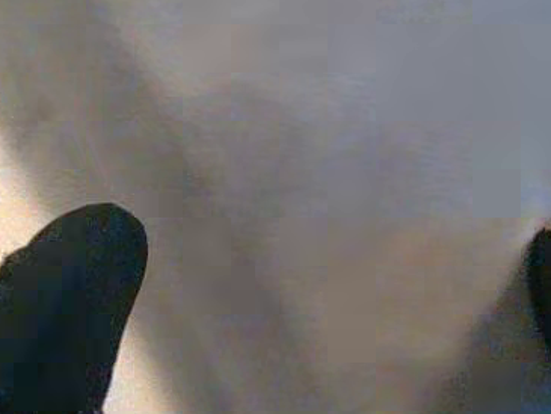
Input: What's the distance from my viewpoint to pixel (515, 269)?
Output: Approx. 10.1 centimeters
Input: Distance between pixel (313, 216) and pixel (393, 272) please
Output: Approx. 1.6 centimeters
Input: how far pixel (515, 269) from pixel (494, 215)
Output: Approx. 0.9 centimeters
Input: What is the distance between the camera and pixel (494, 215)?
Output: Approx. 10.1 centimeters
